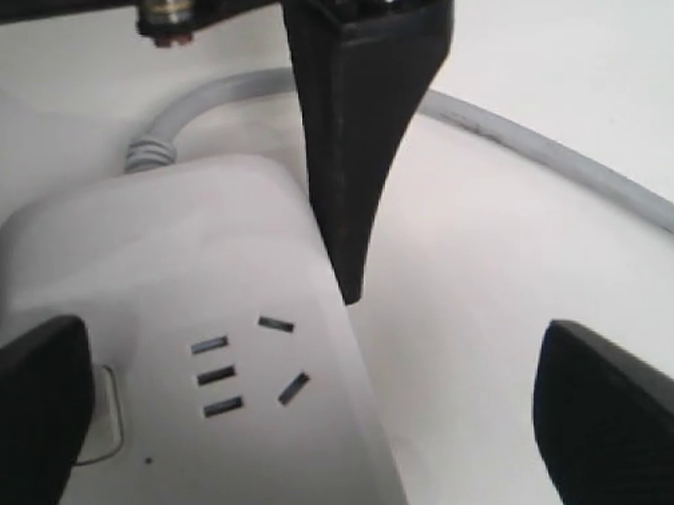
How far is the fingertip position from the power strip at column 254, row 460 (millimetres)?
19 millimetres
